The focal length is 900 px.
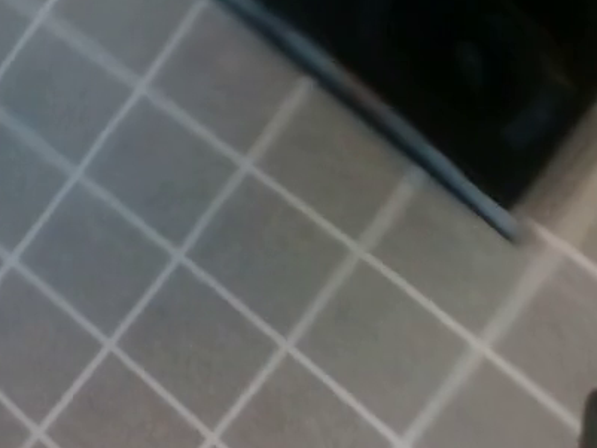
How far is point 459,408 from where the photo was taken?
28.2cm

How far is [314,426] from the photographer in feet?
0.96

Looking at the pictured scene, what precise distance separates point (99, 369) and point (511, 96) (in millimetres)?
168

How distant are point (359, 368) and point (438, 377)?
26 mm

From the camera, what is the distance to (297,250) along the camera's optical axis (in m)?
0.31

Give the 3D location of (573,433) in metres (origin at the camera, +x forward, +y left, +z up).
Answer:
(0.272, -0.084, -0.064)

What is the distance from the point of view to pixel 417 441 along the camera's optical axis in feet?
0.93

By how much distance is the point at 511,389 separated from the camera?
27.9cm

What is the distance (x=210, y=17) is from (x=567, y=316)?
163mm

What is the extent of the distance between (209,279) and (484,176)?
105 mm

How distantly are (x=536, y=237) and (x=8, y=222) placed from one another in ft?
0.63

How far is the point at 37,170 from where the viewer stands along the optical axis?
1.117 ft

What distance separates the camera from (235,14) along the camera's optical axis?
324mm

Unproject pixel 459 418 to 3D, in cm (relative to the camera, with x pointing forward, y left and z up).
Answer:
(28.1, -5.1, -6.2)

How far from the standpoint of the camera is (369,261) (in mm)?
299

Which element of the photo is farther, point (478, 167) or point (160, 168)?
point (160, 168)

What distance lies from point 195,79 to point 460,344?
13.4 cm

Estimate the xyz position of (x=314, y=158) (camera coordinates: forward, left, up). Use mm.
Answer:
(312, -6, 22)

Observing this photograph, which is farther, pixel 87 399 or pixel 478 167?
pixel 87 399

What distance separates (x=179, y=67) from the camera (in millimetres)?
333
